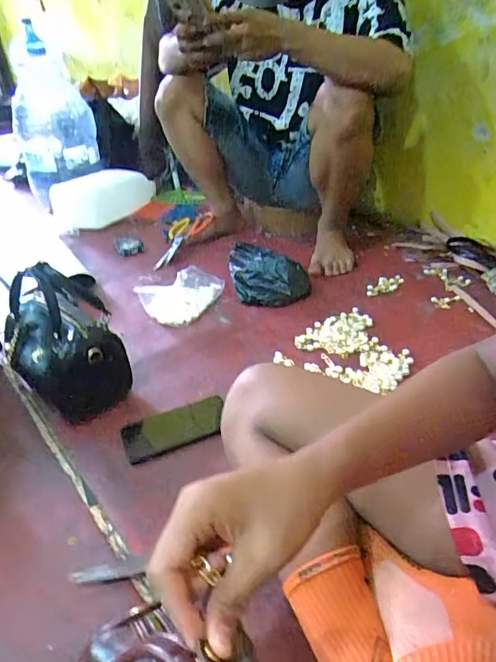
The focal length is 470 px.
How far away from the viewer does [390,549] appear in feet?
1.558

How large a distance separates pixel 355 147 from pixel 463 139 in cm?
30.2

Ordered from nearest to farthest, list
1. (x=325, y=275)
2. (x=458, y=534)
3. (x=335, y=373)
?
(x=458, y=534) < (x=335, y=373) < (x=325, y=275)

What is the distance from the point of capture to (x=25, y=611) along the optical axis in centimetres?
52.9

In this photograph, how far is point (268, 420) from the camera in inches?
21.72

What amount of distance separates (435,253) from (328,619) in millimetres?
1058

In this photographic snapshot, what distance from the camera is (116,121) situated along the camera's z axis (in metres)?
1.980

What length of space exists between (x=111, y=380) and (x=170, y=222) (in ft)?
2.957

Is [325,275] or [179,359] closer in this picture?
[179,359]

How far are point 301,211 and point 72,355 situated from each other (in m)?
0.991

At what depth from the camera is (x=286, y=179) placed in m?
1.359

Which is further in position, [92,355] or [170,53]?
[170,53]

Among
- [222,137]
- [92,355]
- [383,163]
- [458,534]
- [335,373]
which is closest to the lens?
[458,534]

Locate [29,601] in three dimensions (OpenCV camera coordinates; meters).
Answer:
(-0.250, 0.309, 0.539)

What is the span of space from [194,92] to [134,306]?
0.653 metres

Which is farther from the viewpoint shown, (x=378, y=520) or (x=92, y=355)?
(x=92, y=355)

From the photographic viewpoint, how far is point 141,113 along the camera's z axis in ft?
6.802

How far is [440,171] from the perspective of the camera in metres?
1.294

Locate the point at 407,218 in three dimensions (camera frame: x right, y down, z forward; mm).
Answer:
(502, -354, 1491)

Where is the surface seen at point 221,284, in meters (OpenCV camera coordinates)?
(-0.065, -0.113, 1.148)

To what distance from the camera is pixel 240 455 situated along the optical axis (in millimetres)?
554

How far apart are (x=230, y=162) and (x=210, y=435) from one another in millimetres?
1098

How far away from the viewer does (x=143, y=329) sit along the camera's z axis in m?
1.022
